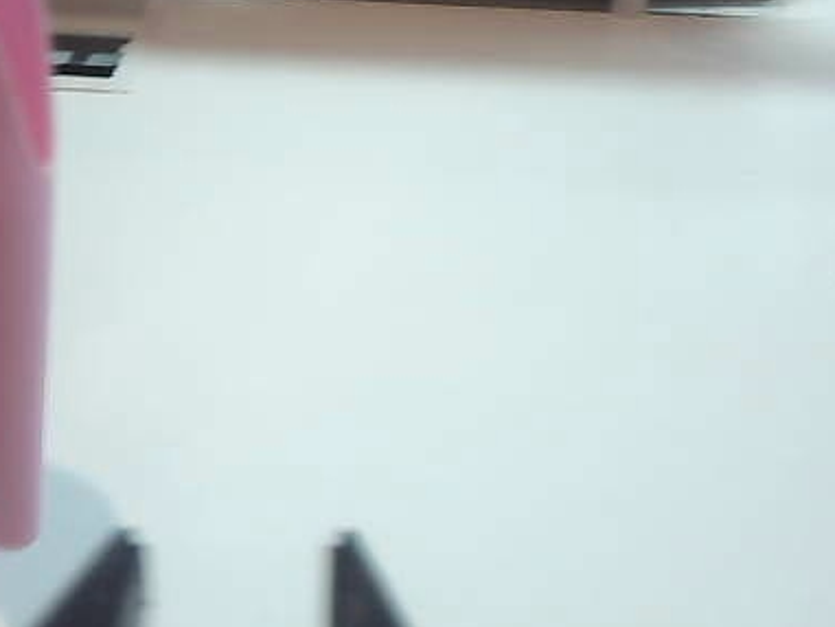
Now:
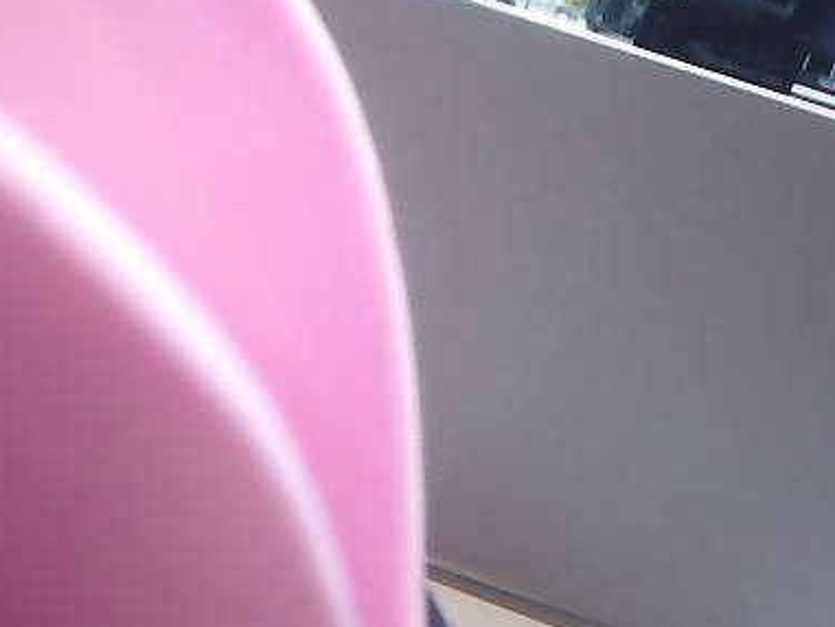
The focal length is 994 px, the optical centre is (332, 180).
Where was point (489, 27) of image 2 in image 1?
out of view
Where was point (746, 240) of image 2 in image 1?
out of view
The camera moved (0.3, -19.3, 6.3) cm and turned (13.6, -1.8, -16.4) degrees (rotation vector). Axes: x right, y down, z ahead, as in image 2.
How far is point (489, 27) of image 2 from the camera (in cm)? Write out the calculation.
In image 1: out of view, so can't triangulate
Depth: about 46.8 cm
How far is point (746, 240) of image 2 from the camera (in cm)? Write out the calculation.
In image 1: out of view, so can't triangulate
Depth: about 48.8 cm
